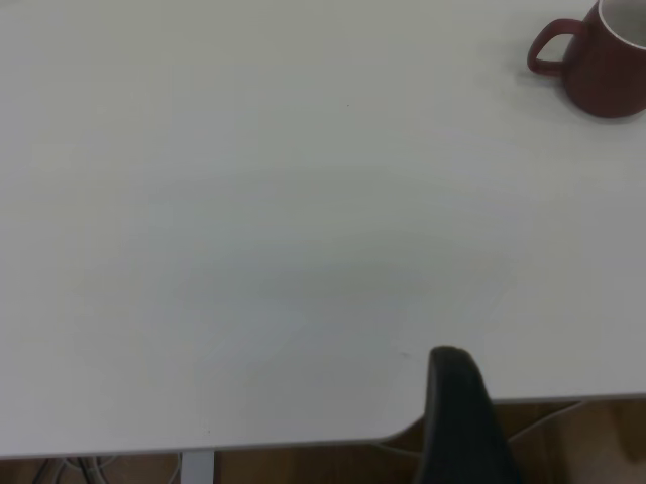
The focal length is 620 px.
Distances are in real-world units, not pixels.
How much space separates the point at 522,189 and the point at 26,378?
0.426 m

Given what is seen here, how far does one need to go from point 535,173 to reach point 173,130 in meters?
0.325

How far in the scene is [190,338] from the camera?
0.480 meters

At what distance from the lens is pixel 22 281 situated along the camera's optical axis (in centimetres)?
49.9

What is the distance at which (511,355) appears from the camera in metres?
0.475

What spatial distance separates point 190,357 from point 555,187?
1.109 feet

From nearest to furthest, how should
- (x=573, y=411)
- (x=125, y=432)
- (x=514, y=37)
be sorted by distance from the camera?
(x=125, y=432), (x=514, y=37), (x=573, y=411)

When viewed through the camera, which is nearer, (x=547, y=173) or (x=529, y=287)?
(x=529, y=287)

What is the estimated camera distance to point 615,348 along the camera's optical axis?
0.478 meters

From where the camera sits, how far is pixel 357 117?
0.569m

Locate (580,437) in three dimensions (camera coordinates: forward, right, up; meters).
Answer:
(1.252, 0.503, -0.378)

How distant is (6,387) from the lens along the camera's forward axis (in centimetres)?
46.4

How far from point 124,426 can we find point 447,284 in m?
0.268

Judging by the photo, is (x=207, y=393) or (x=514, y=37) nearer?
(x=207, y=393)

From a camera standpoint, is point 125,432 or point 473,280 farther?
point 473,280

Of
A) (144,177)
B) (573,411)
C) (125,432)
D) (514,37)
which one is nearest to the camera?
(125,432)

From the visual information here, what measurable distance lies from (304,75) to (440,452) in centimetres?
54.1

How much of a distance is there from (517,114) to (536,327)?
0.671ft

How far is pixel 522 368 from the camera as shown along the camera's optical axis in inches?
18.53

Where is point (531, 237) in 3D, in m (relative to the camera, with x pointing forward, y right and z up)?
(0.518, 0.168, 0.010)

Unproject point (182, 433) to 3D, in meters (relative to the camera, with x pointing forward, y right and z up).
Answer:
(0.450, -0.107, -0.133)

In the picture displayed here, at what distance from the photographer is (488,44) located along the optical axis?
606 mm

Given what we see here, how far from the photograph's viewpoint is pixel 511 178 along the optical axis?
542mm
